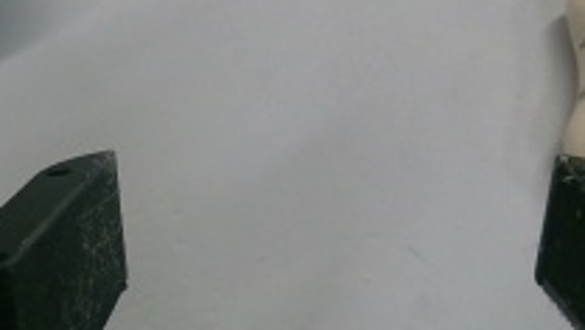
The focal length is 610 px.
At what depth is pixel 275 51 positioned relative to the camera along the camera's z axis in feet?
0.723

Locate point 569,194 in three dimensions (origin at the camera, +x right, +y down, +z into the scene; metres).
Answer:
(0.044, 0.005, 0.096)

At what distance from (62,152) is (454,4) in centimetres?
15.4

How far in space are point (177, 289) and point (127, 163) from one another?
45mm

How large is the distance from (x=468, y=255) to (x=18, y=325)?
15.3cm

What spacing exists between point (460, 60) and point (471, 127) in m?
0.028

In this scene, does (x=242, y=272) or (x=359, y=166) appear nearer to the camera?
(x=242, y=272)

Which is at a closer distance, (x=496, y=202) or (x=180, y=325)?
(x=180, y=325)

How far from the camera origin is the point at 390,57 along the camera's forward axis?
0.225 metres

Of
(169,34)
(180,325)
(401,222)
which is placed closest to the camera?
(180,325)

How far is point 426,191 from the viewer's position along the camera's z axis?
0.203m

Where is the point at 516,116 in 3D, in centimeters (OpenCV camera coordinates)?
(8.1, -1.7, 22.0)

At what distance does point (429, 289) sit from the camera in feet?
0.615

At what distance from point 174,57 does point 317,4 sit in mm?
58

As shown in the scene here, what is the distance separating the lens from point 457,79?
0.735 ft

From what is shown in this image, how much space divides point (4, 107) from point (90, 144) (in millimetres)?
31

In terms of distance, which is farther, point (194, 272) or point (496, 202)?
point (496, 202)

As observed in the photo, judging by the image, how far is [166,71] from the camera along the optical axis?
0.695ft

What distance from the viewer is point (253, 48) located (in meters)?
0.220

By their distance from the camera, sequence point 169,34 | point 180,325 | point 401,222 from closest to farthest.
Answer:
point 180,325, point 401,222, point 169,34

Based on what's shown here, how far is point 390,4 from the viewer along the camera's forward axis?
23.5cm

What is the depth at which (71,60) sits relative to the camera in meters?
0.209

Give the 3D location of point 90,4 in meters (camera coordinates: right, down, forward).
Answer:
(-0.072, -0.057, 0.220)
